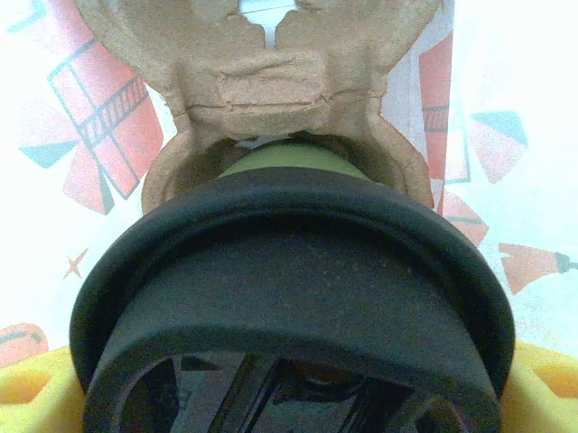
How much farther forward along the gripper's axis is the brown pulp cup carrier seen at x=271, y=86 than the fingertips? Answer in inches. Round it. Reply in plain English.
Only counting the approach direction, the brown pulp cup carrier seen at x=271, y=86 is forward of the fingertip plane by 2 inches.
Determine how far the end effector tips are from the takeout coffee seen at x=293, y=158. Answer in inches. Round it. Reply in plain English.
The distance from the fingertips to the takeout coffee seen at x=293, y=158 is 2 inches.
